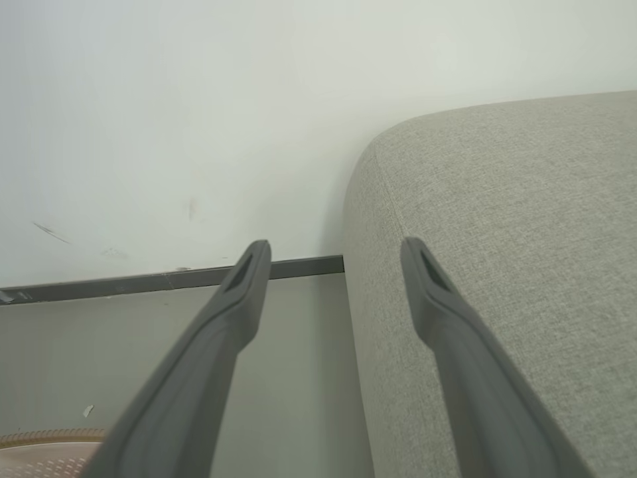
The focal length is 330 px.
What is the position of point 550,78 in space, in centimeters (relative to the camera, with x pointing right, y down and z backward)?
(28.1, -19.4, -39.0)

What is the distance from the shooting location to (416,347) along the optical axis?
0.189 meters

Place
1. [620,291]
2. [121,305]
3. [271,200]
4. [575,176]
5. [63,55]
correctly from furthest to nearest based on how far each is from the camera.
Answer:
[121,305] → [271,200] → [63,55] → [575,176] → [620,291]

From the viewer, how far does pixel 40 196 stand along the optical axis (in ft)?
1.659

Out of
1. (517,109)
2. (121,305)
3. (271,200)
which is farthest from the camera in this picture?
(121,305)

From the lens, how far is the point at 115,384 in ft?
1.727

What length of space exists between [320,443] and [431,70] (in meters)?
0.494

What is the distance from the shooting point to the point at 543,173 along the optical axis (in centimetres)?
22.1

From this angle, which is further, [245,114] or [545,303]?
[245,114]

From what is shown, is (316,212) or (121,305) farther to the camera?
(121,305)

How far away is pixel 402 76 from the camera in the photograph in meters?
0.390

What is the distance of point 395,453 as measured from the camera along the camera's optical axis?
7.48 inches

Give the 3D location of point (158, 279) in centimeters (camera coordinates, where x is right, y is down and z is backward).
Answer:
(-31.2, 8.0, -64.4)

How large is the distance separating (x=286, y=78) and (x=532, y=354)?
37.0cm

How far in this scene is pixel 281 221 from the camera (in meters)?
0.552

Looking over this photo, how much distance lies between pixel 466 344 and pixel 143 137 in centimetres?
48.7

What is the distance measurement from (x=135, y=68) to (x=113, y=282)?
0.433 metres

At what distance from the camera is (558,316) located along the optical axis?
0.153 metres

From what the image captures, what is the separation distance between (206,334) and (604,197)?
235mm

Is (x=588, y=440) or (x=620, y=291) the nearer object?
(x=588, y=440)

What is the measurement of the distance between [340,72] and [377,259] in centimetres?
25.0

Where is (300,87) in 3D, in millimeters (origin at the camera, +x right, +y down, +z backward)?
(-21, -184, -399)

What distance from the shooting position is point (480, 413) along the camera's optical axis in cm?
5.8
